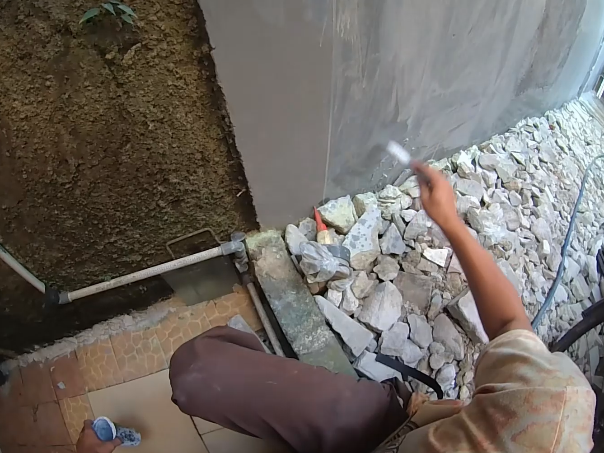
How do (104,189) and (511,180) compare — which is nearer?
(104,189)

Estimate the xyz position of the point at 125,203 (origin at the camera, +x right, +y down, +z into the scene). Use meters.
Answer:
(-0.339, -0.044, 0.459)

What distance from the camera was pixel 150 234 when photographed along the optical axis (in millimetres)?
563

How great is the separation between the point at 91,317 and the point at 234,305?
1.698 ft

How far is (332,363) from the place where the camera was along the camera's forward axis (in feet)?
2.009

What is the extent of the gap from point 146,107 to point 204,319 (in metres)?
0.707

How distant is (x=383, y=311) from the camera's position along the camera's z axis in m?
0.682

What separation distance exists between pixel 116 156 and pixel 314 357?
0.602 metres

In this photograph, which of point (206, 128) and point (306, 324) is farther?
point (306, 324)

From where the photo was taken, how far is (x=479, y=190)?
0.913 metres

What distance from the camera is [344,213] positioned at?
79.0cm

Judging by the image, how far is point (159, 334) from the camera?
0.805 metres

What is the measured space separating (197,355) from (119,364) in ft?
2.404

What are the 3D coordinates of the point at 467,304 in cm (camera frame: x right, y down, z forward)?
(44.6, 20.8, 62.8)

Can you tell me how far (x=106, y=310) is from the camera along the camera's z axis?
2.366 ft

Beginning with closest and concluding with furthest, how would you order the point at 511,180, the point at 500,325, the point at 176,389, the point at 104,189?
the point at 176,389
the point at 500,325
the point at 104,189
the point at 511,180

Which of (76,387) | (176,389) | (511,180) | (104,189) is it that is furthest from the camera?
(511,180)

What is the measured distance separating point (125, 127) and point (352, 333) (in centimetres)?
64.4

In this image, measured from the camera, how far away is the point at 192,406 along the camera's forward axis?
0.879 feet

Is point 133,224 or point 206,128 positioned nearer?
point 206,128

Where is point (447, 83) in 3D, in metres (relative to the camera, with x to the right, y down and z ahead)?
(0.395, -0.375, 0.596)

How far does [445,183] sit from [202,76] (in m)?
0.499

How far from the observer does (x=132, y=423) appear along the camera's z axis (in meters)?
0.618
